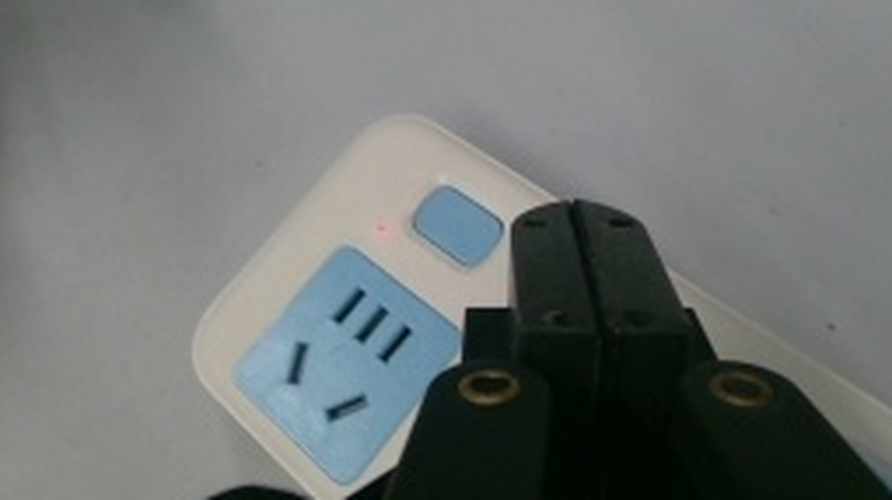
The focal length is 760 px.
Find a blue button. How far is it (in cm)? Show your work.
Pixel: (452, 222)
Opposite edges: (441, 250), (474, 201)
Apparent span = √((474 − 441)² + (250 − 201)²) = 59 px
Physical span ≈ 1.2 cm
Depth = focal length × physical span ÷ apparent span = 760 × 1.2 ÷ 59 = 15.5 cm
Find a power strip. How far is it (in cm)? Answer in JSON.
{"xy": [330, 326], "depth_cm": 14.6}
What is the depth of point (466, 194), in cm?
15.2
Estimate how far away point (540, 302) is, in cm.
8.0
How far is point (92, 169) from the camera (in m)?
0.217
